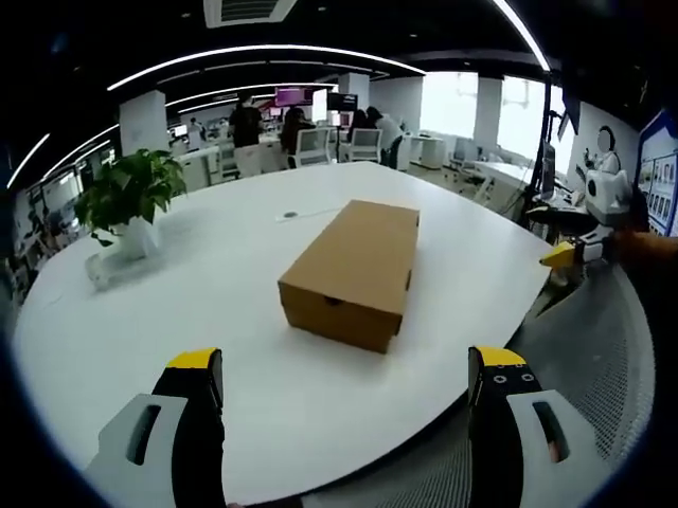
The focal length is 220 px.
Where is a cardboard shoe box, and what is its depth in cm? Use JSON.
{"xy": [344, 288], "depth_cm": 26.1}
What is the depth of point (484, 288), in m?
0.385
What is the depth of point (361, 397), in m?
0.229
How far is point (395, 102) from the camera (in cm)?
537.2
